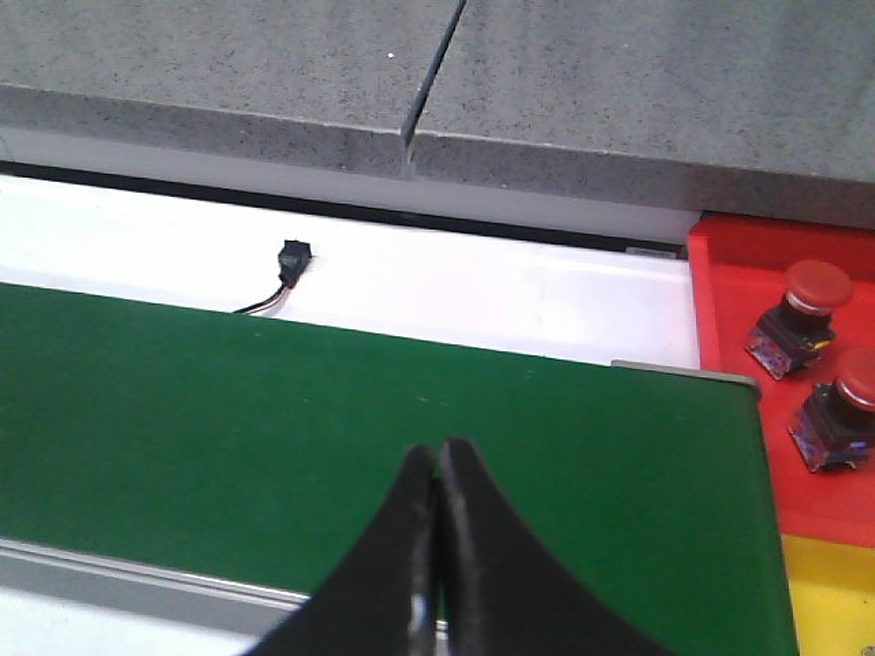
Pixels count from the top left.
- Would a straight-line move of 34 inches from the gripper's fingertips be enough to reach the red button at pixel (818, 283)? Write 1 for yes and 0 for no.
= 1
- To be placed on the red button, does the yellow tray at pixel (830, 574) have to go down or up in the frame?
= up
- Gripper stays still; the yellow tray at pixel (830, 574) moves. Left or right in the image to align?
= left
